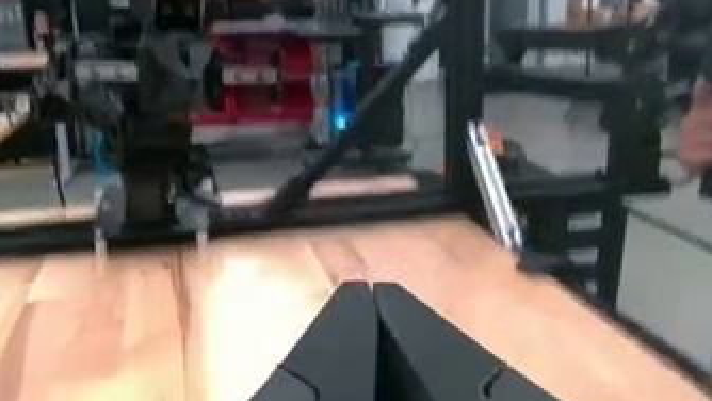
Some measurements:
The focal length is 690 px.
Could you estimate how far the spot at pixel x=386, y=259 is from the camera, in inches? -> 27.8in.
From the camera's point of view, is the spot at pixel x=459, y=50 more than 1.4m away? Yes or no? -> No.
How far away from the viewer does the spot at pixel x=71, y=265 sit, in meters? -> 0.694m.
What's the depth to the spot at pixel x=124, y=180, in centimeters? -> 73.5cm.
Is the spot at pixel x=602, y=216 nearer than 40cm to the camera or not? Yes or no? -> No.
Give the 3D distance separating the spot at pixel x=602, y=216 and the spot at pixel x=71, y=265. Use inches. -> 24.6in.
